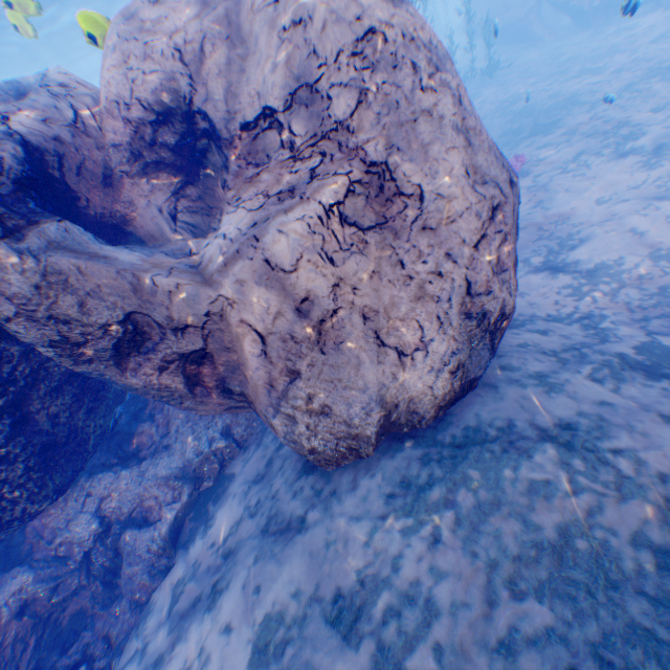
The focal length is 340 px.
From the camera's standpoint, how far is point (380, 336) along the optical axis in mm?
3875

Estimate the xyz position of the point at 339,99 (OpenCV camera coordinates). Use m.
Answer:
(0.05, -2.64, 3.76)

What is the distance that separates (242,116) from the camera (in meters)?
4.24

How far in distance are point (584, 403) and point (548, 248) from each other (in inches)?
202

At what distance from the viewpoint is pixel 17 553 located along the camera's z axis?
535 centimetres

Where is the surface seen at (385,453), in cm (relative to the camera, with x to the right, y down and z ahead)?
(60, 139, 393)

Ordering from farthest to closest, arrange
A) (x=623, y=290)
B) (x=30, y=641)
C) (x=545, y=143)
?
(x=545, y=143) → (x=623, y=290) → (x=30, y=641)

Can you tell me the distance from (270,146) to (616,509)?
535 centimetres

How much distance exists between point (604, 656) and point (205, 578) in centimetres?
422

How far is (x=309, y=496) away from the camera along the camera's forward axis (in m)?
3.96

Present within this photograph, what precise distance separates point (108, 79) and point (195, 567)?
6.66 metres

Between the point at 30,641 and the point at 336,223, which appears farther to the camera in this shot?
the point at 30,641

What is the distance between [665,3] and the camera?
16422 millimetres

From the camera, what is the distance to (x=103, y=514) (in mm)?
5625

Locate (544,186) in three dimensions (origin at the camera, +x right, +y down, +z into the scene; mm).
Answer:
(6026, -4253, 9617)

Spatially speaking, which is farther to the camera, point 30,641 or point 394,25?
point 30,641

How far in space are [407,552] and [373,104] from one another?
4603 mm

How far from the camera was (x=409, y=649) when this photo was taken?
2600mm

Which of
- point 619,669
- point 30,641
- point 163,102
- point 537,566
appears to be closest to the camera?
point 619,669

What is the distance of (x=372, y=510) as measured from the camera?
3498mm

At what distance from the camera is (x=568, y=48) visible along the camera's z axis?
1767cm

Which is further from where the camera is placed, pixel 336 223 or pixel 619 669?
pixel 336 223

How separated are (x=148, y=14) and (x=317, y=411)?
5.48m
